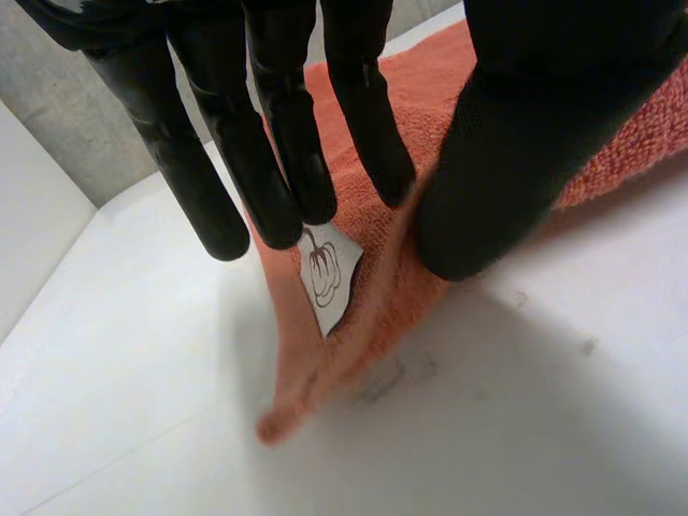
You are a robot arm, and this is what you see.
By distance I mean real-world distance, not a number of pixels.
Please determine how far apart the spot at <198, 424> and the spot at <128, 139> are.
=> Around 555 millimetres.
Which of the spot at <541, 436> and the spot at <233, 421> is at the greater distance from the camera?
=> It would be the spot at <233, 421>.
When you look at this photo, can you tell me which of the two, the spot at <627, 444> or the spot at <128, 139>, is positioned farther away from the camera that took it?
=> The spot at <128, 139> is farther.
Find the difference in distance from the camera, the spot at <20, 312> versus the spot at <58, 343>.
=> 91 millimetres farther.
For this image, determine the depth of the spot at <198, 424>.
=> It's about 157 millimetres away.
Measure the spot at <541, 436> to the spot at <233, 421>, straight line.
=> My estimate is 101 millimetres.
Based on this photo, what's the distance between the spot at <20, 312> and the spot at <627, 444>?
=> It comes to 439 millimetres.
